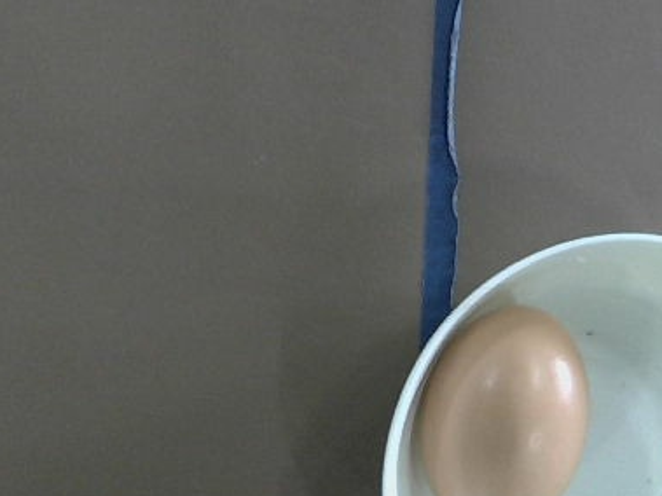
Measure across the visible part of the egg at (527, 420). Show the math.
Actual span ≈ 4.4 cm
Opposite edges: (418, 420), (587, 420)
Span in pixels = 587 - 418 = 169 px
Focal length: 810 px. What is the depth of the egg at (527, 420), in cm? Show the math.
Depth = focal length × actual span / span in pixels = 810 × 4.4 / 169 = 21.1 cm
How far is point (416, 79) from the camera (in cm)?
24.9
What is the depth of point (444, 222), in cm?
24.6
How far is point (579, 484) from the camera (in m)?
0.239
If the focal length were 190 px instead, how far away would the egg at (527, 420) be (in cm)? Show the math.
Depth = focal length × actual span / span in pixels = 190 × 4.4 / 169 = 4.9 cm
